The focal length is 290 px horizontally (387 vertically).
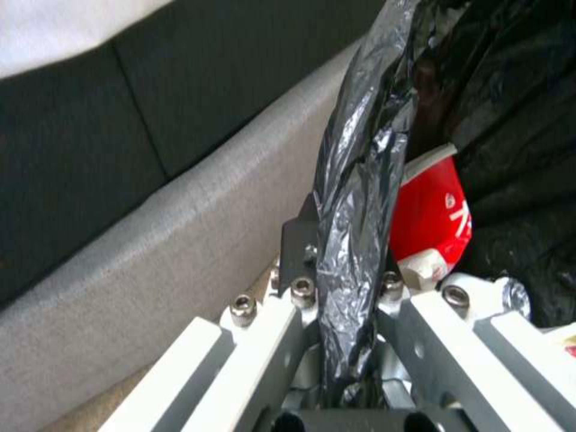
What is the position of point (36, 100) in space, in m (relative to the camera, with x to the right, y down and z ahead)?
(-0.178, -0.064, 0.202)

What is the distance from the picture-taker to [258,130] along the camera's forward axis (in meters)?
0.35

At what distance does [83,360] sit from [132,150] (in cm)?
17.9

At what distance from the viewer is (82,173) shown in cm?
24.4

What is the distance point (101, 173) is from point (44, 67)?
8.1cm

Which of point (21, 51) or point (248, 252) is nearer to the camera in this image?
point (21, 51)

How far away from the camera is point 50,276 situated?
0.851ft

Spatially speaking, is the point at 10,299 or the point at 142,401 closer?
the point at 142,401

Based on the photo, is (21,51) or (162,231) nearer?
(21,51)

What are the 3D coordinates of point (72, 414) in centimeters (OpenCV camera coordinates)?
(-24.8, 16.8, 33.1)

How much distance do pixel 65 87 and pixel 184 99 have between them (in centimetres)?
9.5

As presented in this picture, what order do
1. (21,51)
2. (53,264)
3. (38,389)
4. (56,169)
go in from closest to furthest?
(21,51) < (56,169) < (53,264) < (38,389)

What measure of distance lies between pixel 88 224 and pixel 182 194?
0.282 feet

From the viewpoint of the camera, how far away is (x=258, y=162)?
337 mm

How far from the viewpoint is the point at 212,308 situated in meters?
0.40

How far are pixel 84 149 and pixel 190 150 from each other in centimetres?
9.6

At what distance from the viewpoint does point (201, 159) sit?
32.1cm

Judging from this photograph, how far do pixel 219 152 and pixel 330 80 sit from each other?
17.7 centimetres

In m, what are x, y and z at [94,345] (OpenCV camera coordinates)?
(-0.203, 0.099, 0.301)

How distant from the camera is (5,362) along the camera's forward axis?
0.26 metres

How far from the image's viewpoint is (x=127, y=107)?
0.25m

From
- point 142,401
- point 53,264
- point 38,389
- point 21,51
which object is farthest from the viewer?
point 38,389

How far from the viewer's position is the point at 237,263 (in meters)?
0.39
